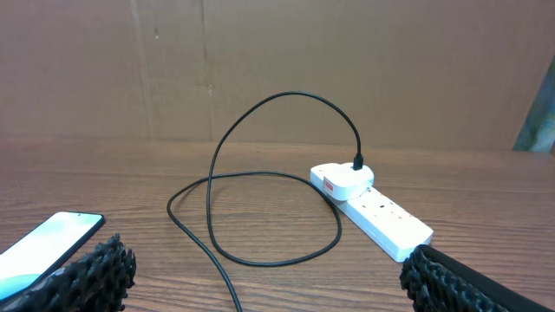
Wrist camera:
[request] Does reaching the white adapter at pixel column 392, row 226 mean moving the hand left or right?
[reply] The answer is right.
[request] Advance the TCP 11 in along its approach direction: would it remain short of the white adapter at pixel column 392, row 226? Yes or no?
[reply] no
[request] How much should the hand move up or down, in its own frame, to line up with the phone?
[reply] That's 6.7 in down, gripper frame.
[request] How far must I push the gripper forward so the fingertips line up with the phone?
[reply] I'd say 6.6 in.
[request] Say whether the phone is left of the gripper. Yes or no?
[reply] yes
